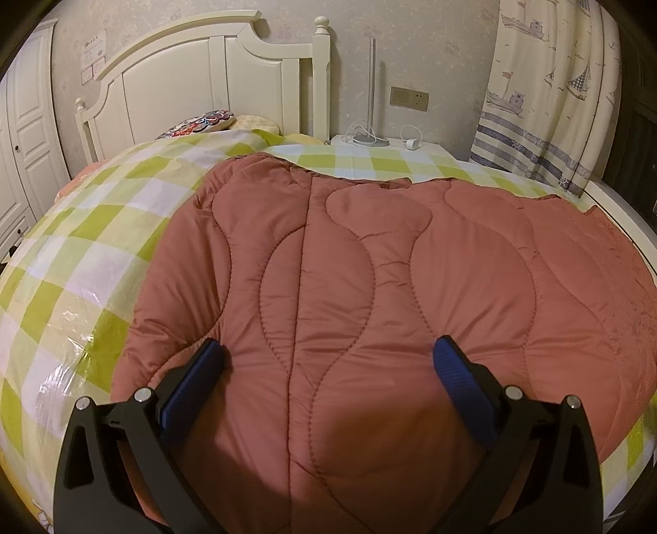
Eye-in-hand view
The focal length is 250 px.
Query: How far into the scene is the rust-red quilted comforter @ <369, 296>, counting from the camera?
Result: Approximately 114 millimeters.
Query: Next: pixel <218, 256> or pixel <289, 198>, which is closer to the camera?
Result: Pixel <218, 256>.
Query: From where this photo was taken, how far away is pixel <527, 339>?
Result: Approximately 95 millimeters.
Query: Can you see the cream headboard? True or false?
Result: True.
